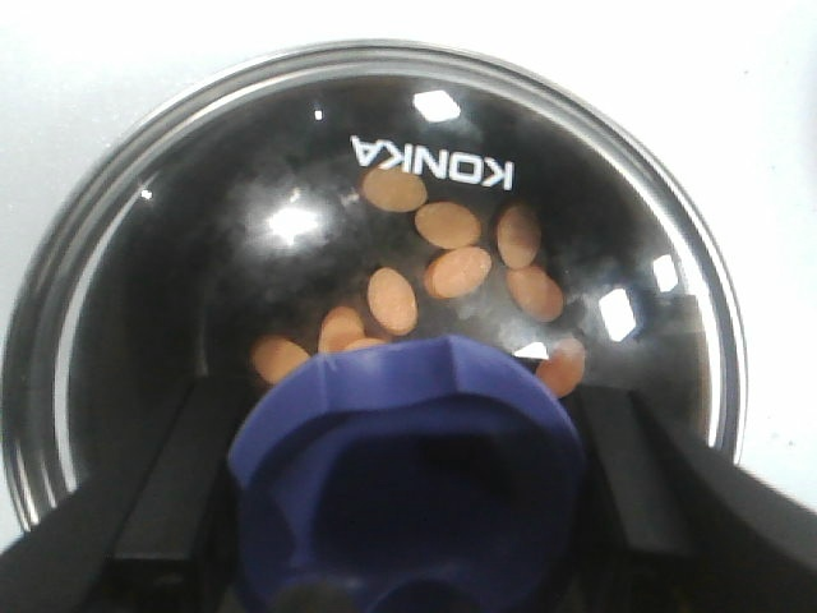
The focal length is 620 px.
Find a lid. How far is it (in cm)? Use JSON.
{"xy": [137, 258], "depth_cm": 16.9}
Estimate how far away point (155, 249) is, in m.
0.172
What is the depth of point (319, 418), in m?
0.086
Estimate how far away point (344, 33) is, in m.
0.229
